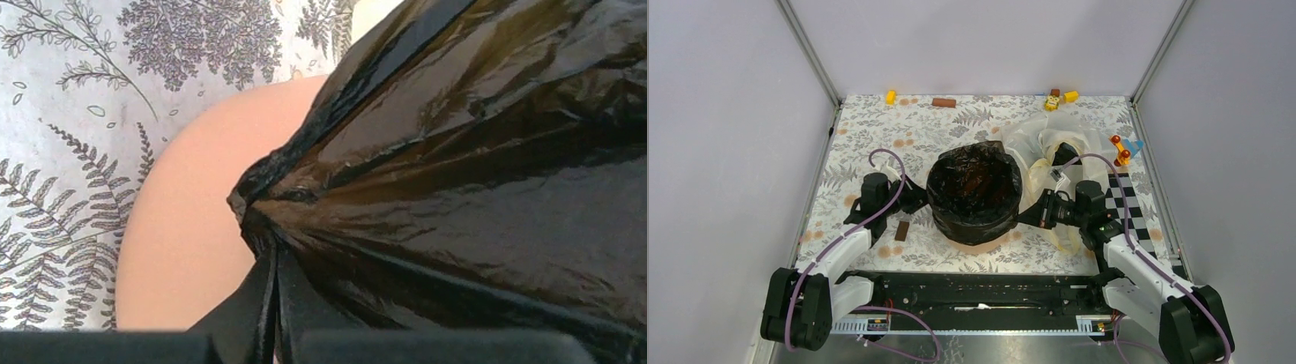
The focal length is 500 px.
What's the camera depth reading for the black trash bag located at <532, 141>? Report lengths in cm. ~11 cm.
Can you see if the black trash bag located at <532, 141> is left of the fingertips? No.
